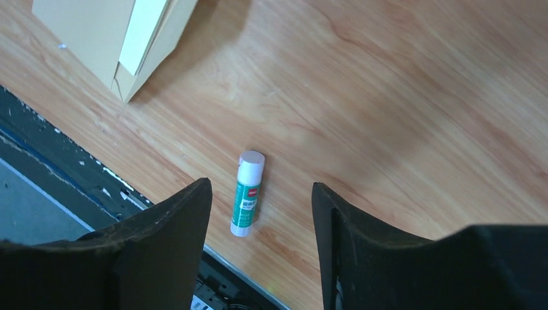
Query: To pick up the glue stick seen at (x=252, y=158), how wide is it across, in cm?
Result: 1.8 cm
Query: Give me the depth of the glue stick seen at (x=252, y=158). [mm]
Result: 220 mm
